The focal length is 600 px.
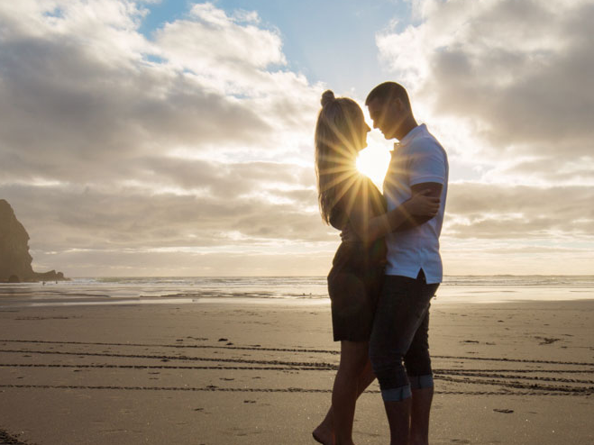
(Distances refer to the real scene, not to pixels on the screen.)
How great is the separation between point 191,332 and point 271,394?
5.65 metres

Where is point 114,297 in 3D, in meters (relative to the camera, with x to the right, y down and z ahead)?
(-6.87, 3.01, 24.25)

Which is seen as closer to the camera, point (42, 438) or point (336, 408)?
point (336, 408)

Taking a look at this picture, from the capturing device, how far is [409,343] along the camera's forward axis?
3.10 m

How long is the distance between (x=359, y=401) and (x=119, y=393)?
2.12 metres

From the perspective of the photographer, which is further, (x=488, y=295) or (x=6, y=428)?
(x=488, y=295)

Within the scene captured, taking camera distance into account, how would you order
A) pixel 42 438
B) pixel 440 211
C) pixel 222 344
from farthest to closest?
1. pixel 222 344
2. pixel 42 438
3. pixel 440 211

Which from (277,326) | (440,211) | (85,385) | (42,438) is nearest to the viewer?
(440,211)

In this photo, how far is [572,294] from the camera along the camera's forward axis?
77.4 feet

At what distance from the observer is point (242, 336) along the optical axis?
32.6 ft

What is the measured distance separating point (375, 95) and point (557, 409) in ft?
8.93

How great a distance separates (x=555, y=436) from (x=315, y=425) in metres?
1.64

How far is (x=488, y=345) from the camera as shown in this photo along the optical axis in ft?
26.3

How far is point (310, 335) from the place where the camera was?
9.83m

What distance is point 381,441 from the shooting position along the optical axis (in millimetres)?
3740

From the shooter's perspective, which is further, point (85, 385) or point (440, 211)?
point (85, 385)

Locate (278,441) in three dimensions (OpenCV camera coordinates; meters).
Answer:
(-0.10, 1.40, 3.76)

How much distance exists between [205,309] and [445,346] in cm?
978

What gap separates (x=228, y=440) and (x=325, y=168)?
184 centimetres

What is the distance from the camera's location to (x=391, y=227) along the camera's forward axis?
2.99 metres

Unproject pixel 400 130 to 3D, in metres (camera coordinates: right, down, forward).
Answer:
(0.59, -0.50, 3.33)

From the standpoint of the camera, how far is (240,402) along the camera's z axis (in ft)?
16.1

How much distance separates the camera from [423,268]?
10.2 feet
